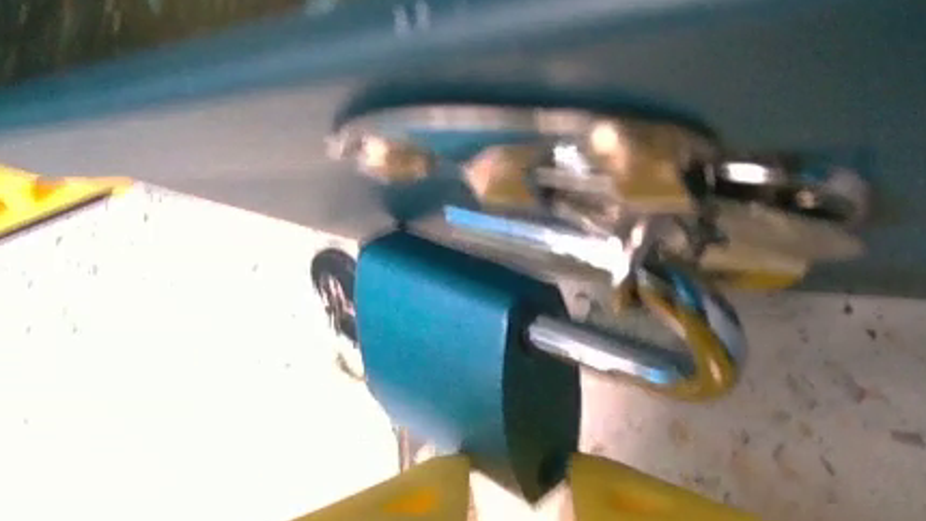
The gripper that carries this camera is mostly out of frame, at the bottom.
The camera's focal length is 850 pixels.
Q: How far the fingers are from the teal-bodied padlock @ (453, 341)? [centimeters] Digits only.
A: 2.2
